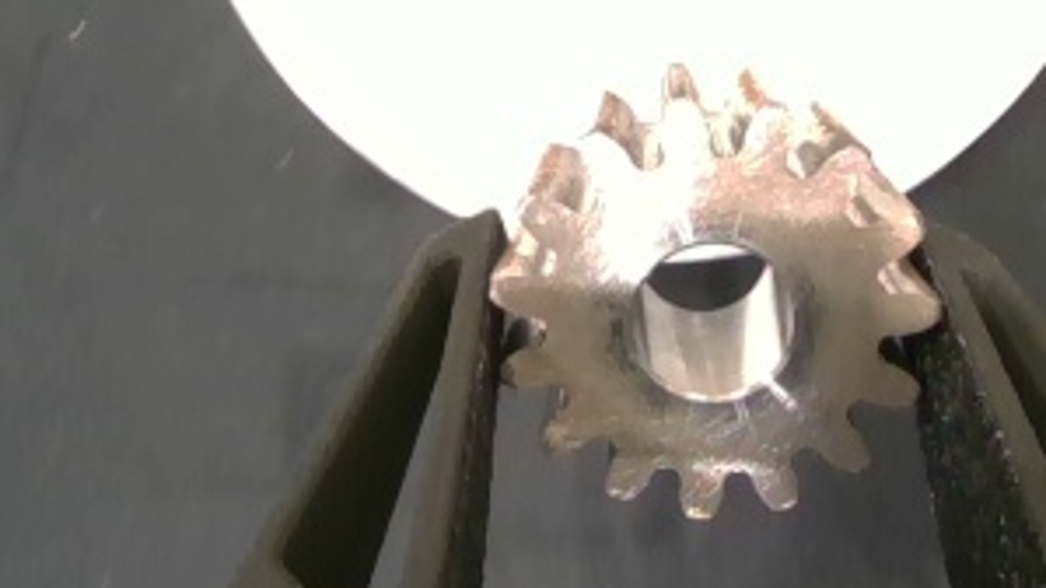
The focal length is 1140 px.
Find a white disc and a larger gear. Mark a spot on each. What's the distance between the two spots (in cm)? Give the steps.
White disc: at (446, 12), depth ~ 16.9 cm
Larger gear: at (718, 390), depth ~ 11.0 cm
Gap in the image plane ~ 6.2 cm
Depth gap = 16.9 - 11.0 = 5.9 cm
Straight-line distance = sqrt(gap in the image plane**2 + depth gap**2) = sqrt(6.2**2 + 5.9**2) = 8.6 cm
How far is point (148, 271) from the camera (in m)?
0.175
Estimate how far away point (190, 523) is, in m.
0.183
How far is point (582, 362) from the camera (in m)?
0.109
